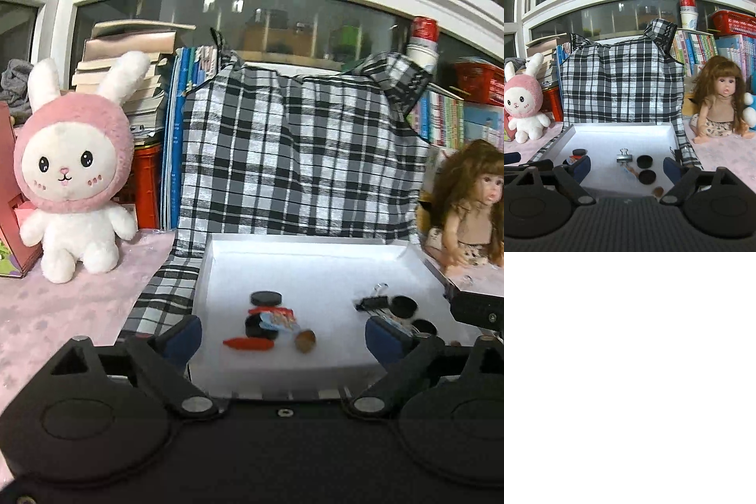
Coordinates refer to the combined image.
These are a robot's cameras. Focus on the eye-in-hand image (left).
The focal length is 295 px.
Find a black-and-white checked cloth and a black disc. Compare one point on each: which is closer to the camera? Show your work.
Black-and-white checked cloth: pixel (299, 157), depth ≈ 42.7 cm
Black disc: pixel (266, 298), depth ≈ 31.9 cm
Compare the depths: 31.9 < 42.7
Closer to the camera: black disc
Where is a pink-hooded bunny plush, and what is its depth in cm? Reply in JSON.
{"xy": [74, 173], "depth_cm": 26.4}
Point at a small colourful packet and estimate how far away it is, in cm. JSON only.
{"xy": [277, 319], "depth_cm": 27.3}
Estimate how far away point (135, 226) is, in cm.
38.3
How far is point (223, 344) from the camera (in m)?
0.255
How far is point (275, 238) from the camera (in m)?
0.408
